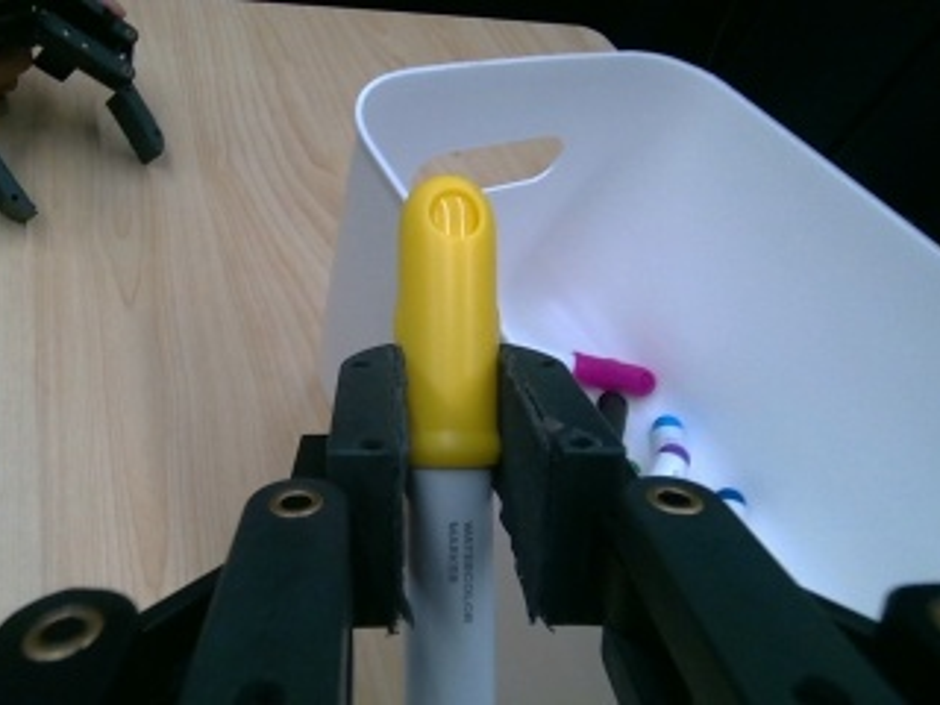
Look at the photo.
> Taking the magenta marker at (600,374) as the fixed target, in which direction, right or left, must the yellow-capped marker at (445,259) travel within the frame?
right
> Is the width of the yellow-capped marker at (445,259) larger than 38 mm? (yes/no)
no
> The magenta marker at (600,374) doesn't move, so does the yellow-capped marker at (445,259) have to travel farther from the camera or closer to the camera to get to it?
farther
